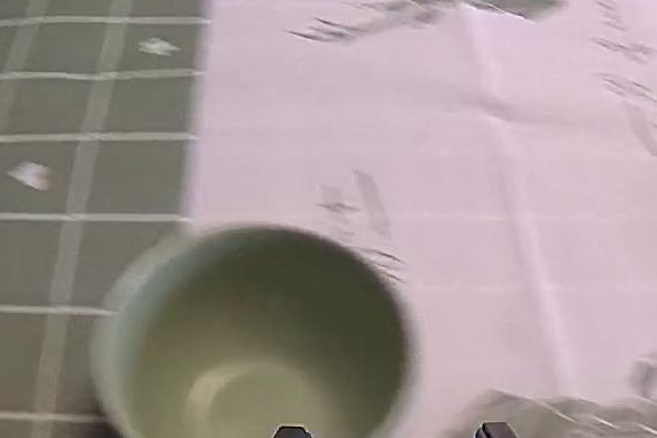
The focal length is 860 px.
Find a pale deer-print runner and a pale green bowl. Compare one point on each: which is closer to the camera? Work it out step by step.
Pale deer-print runner: at (462, 69), depth ≈ 43.3 cm
Pale green bowl: at (239, 333), depth ≈ 29.4 cm
Depths: 29.4 < 43.3
Closer: pale green bowl
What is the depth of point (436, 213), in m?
0.37
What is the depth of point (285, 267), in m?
0.29
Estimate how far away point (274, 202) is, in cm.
36.0
